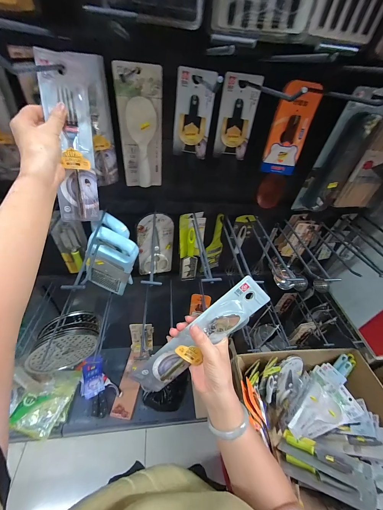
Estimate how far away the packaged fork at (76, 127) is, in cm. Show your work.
Opposite edges: (57, 52), (81, 221)
Real span parallel to the image plane ≈ 28.2 cm
Apparent span = √((81 - 57)² + (221 - 52)²) = 171 px
Focal length ≈ 210 px
Depth = focal length × real span / apparent span = 210 × 28.2 / 171 = 34.6 cm
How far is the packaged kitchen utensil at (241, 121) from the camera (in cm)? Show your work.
Opposite edges: (253, 74), (237, 159)
Real span parallel to the image plane ≈ 18.8 cm
Apparent span = √((253 - 237)² + (159 - 74)²) = 86 px
Depth = focal length × real span / apparent span = 210 × 18.8 / 86 = 45.9 cm
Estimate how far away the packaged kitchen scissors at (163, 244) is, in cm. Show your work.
Opposite edges: (156, 213), (155, 273)
Real span parallel to the image plane ≈ 20.6 cm
Apparent span = √((156 - 155)² + (273 - 213)²) = 60 px
Depth = focal length × real span / apparent span = 210 × 20.6 / 60 = 72.1 cm
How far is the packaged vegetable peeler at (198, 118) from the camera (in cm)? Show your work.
Opposite edges: (197, 68), (185, 152)
Real span parallel to the image plane ≈ 17.7 cm
Apparent span = √((197 - 185)² + (152 - 68)²) = 85 px
Depth = focal length × real span / apparent span = 210 × 17.7 / 85 = 43.7 cm
